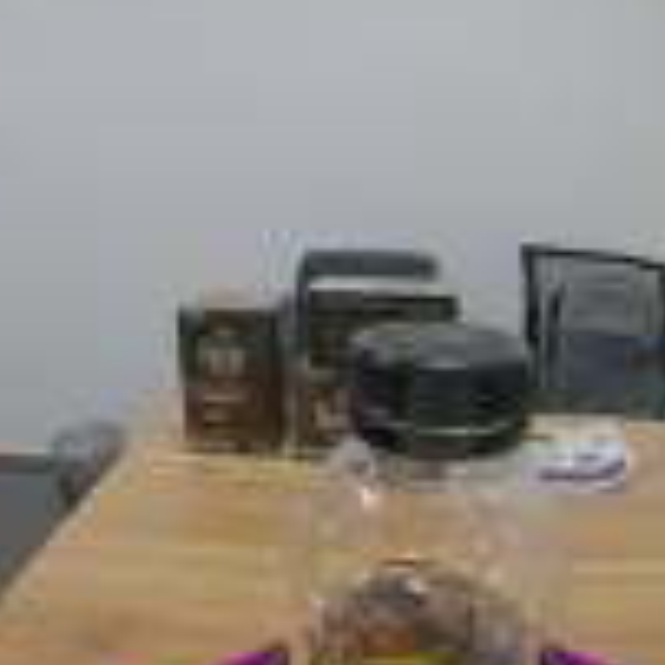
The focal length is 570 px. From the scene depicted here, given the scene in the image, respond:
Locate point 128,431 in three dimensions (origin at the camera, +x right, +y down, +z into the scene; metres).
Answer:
(-0.731, 0.320, 1.932)

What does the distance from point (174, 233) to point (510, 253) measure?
1034 millimetres

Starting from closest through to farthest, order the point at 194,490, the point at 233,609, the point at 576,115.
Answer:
1. the point at 233,609
2. the point at 194,490
3. the point at 576,115

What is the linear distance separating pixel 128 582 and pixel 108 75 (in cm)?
177.4

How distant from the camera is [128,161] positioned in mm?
1722

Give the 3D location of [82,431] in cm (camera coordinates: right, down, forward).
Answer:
(-84.8, 29.2, 178.2)

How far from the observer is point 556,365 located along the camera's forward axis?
120.0 cm

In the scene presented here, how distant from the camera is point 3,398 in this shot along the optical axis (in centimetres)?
196.2

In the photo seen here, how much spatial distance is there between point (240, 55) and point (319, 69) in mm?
252

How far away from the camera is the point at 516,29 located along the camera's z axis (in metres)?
1.513

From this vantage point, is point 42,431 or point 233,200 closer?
point 233,200

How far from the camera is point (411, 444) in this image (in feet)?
0.362

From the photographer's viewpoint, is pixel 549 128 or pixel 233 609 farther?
pixel 549 128

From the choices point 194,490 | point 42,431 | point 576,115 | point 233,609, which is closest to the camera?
point 233,609

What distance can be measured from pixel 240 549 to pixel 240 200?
1.444 m

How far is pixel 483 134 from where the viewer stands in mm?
1604

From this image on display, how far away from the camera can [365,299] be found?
19.88 inches

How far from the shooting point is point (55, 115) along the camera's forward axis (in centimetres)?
170.7

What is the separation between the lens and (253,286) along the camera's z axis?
1.777 m

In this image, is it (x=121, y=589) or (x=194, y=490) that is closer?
(x=121, y=589)

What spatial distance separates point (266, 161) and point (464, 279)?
697 millimetres

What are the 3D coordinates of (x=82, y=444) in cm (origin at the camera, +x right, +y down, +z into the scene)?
(-84.9, 33.5, 177.6)

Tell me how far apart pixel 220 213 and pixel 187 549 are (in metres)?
1.448
